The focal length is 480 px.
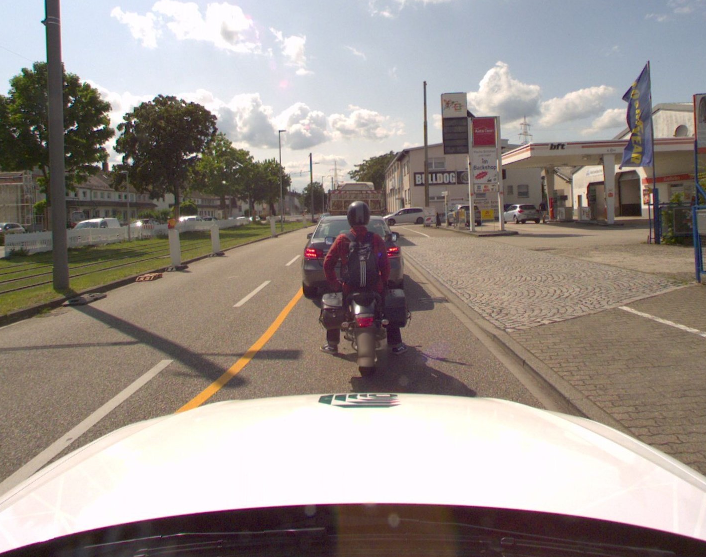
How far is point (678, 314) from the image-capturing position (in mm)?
6320

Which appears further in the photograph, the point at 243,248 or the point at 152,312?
the point at 243,248

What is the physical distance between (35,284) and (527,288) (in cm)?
1136

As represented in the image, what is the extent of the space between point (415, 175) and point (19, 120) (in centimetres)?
3484

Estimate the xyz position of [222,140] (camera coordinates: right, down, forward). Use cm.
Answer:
(-1641, -1720, 5908)

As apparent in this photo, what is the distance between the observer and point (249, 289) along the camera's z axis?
9953 millimetres

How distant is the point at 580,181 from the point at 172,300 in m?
47.4

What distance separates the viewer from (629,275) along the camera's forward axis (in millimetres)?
9444

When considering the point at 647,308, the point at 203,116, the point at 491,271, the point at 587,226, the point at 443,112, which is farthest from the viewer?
the point at 203,116

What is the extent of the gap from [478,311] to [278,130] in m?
36.6

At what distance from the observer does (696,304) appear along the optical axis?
21.8ft

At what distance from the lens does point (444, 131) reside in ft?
81.0

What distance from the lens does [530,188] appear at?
5858 cm

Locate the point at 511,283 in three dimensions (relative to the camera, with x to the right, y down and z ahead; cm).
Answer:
(301, 7, 931)

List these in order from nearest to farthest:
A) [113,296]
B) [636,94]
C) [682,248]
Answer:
[113,296], [682,248], [636,94]

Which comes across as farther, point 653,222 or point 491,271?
point 653,222

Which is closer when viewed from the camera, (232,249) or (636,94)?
(636,94)

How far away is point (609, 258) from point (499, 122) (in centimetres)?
1433

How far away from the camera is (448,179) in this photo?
48711mm

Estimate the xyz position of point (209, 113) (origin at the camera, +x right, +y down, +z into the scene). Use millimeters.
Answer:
(-13084, -14834, 42506)

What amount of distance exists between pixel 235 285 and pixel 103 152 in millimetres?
19440

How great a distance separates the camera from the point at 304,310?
7.74 metres

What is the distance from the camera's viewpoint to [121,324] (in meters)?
7.22
